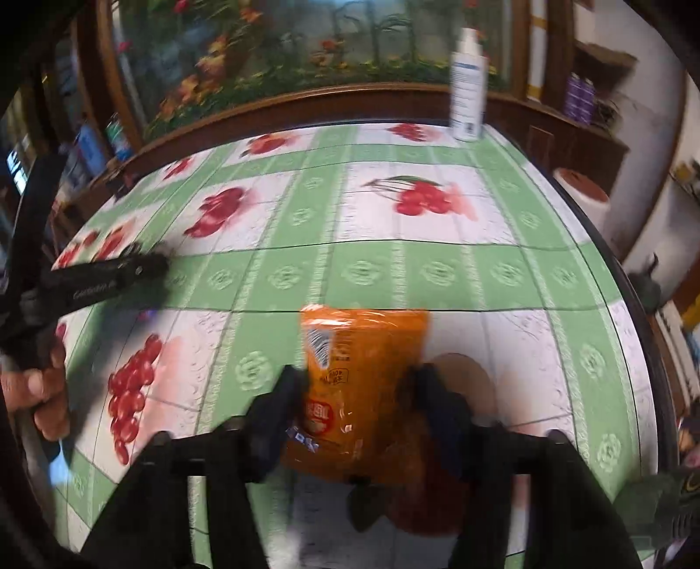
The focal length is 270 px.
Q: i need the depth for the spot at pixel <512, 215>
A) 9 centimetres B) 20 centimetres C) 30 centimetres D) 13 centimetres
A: B
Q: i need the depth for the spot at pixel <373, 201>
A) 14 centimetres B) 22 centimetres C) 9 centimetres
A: B
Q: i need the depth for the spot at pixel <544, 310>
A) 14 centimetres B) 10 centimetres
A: A
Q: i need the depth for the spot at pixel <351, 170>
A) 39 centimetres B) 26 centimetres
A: B
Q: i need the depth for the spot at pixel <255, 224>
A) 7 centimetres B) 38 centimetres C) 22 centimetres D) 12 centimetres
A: C
